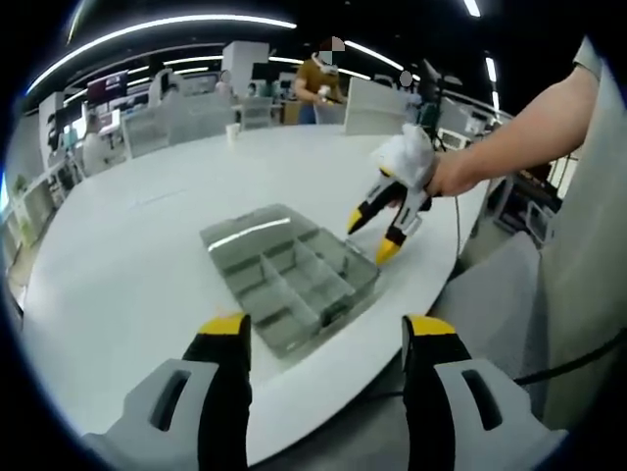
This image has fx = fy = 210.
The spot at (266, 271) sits 25.6 centimeters from the camera.
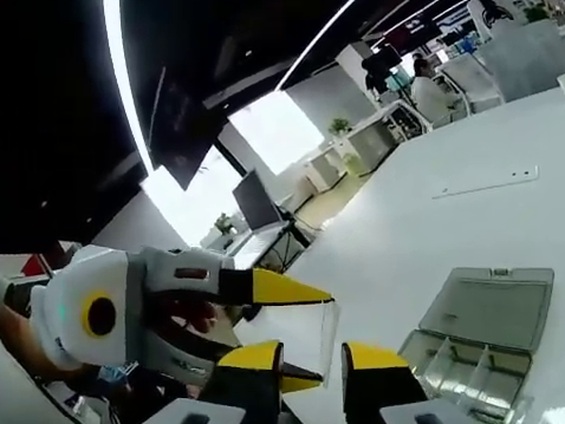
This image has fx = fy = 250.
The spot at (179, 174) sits 112.6 centimeters from the camera.
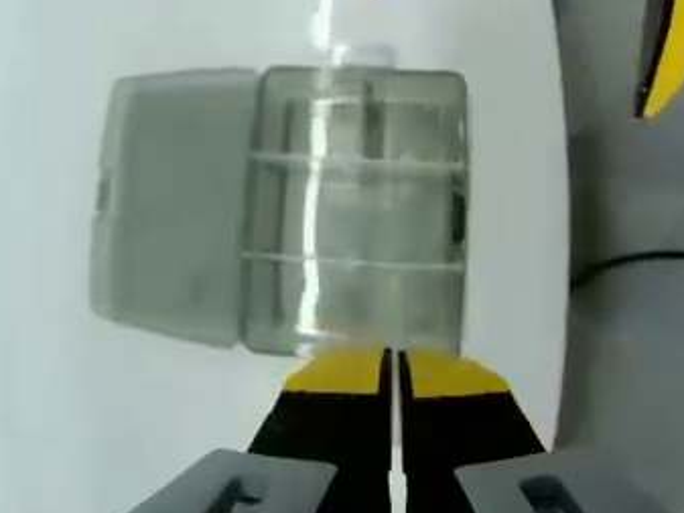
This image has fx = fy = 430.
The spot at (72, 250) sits 29.1 centimeters from the camera.
